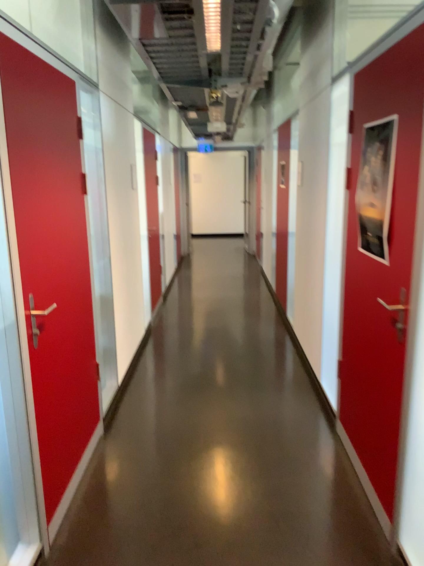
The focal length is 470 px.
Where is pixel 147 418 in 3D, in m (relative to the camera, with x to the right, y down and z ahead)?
(-0.42, 0.94, 3.12)

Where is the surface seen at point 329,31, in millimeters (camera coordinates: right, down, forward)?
(780, -1623, 3094)

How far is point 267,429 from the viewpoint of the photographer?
2965mm

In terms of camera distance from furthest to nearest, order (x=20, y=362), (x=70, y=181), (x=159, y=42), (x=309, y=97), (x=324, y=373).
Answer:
(x=309, y=97) → (x=324, y=373) → (x=159, y=42) → (x=70, y=181) → (x=20, y=362)

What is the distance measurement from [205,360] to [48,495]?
2.10 metres

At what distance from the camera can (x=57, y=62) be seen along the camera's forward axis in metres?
2.23

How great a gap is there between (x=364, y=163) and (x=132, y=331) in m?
2.58

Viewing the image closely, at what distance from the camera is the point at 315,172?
3494 mm

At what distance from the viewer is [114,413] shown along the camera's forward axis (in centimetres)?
317

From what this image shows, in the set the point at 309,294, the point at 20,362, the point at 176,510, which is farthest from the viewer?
the point at 309,294

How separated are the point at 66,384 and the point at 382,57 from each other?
83.2 inches

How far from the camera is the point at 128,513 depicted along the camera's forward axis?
2232mm

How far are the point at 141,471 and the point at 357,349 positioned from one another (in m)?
1.33

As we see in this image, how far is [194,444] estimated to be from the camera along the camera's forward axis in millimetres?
2797

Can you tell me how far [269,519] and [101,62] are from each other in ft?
10.0

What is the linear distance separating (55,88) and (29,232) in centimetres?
77

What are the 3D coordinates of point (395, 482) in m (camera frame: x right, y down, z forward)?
(0.74, 0.83, 1.89)

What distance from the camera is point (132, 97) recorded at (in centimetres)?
414

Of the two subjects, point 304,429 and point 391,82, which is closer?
point 391,82

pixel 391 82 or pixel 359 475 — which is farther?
pixel 359 475

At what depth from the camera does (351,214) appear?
2.34 m

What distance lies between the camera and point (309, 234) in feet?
12.7

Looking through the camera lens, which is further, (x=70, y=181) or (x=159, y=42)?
(x=159, y=42)
